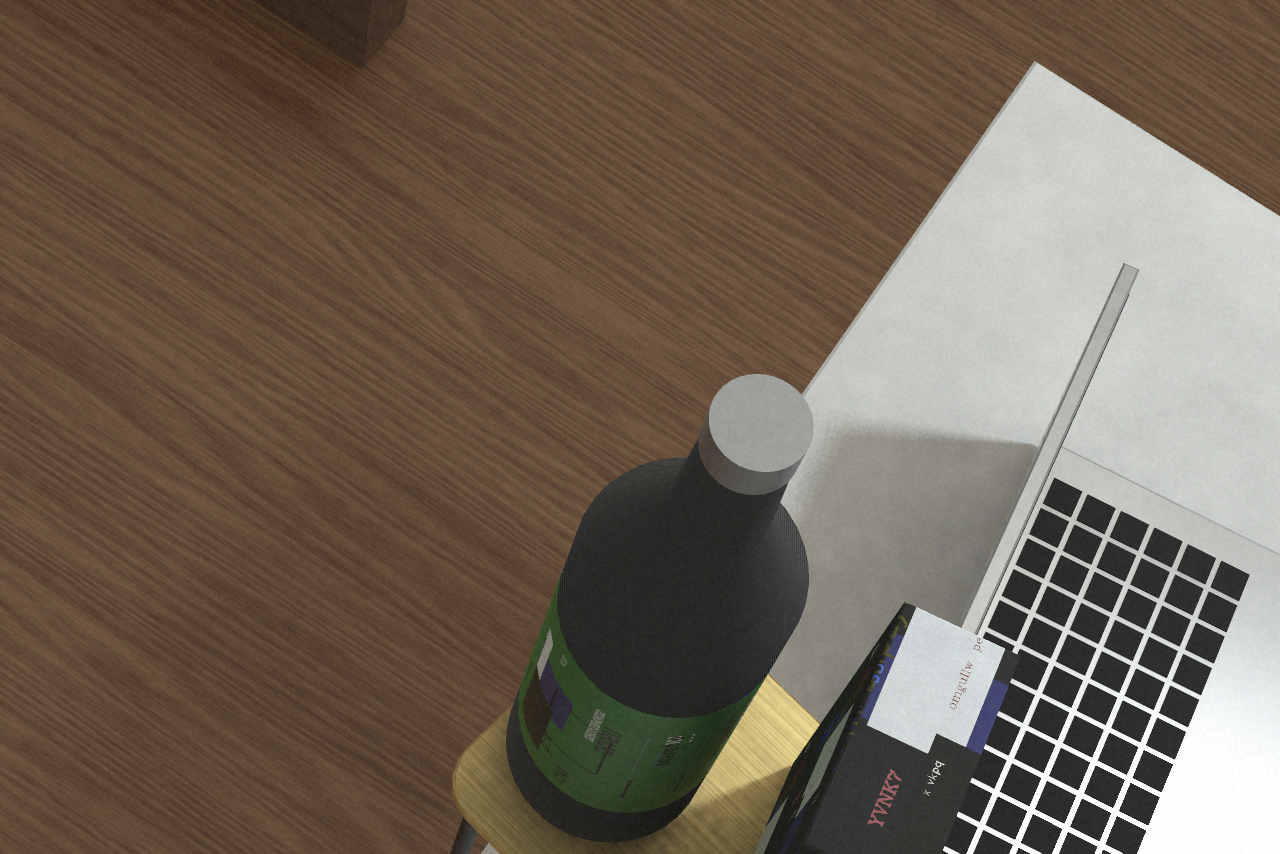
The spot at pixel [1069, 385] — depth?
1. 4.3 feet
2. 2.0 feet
1. 4.3 feet
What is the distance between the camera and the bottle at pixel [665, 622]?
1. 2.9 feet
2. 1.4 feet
1. 2.9 feet
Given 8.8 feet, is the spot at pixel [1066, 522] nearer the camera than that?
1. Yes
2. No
1. Yes
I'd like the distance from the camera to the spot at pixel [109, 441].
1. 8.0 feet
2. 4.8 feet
1. 8.0 feet
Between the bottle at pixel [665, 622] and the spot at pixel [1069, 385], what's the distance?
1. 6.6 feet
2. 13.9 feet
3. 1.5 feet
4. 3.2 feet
3. 1.5 feet
